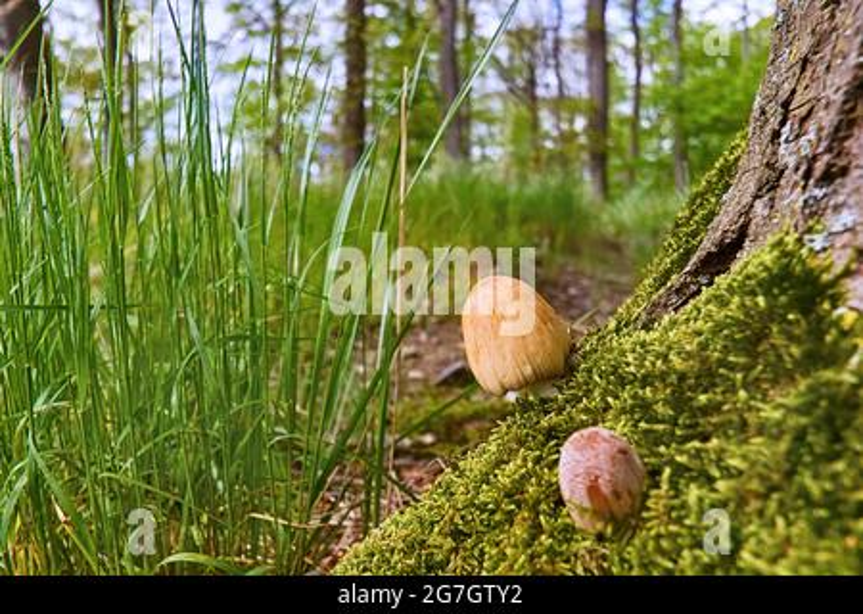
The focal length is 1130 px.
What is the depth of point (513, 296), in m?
0.265
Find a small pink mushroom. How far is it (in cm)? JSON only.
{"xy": [601, 480], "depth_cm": 22.4}
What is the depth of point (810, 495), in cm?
20.7
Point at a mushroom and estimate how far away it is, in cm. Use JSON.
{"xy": [513, 336], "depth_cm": 26.3}
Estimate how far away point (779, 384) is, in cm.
22.2
